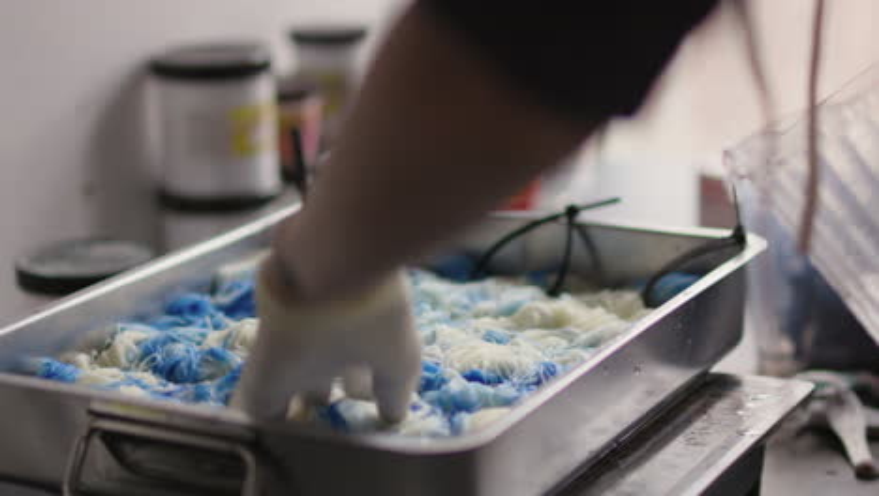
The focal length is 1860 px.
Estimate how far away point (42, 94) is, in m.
1.71
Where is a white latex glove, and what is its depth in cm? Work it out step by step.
Position in the image: (329, 348)
Edge pixels: (248, 356), (419, 342)
Apparent span = √((419 - 248)² + (356 - 342)²) = 172 px
Real span ≈ 9.8 cm
Distance = focal length · real span / apparent span = 1860 · 9.8 / 172 = 106.0 cm
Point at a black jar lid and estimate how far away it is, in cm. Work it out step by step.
Position in the image: (77, 263)
Edge pixels: (15, 275), (151, 250)
Apparent span = √((151 - 15)² + (275 - 250)²) = 138 px
Real span ≈ 11.3 cm
Distance = focal length · real span / apparent span = 1860 · 11.3 / 138 = 152.3 cm
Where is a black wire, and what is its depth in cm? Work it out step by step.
Position in the image: (534, 226)
Edge pixels: (470, 273), (618, 198)
Apparent span = √((618 - 470)² + (273 - 198)²) = 166 px
Real span ≈ 13.0 cm
Distance = focal length · real span / apparent span = 1860 · 13.0 / 166 = 145.7 cm
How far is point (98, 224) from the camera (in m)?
1.82
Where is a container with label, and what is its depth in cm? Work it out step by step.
Position in the image: (216, 124)
Edge pixels: (207, 46), (226, 203)
Apparent span = √((226 - 207)² + (203 - 46)²) = 158 px
Real span ≈ 15.1 cm
Distance = focal length · real span / apparent span = 1860 · 15.1 / 158 = 177.8 cm
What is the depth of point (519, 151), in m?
0.93
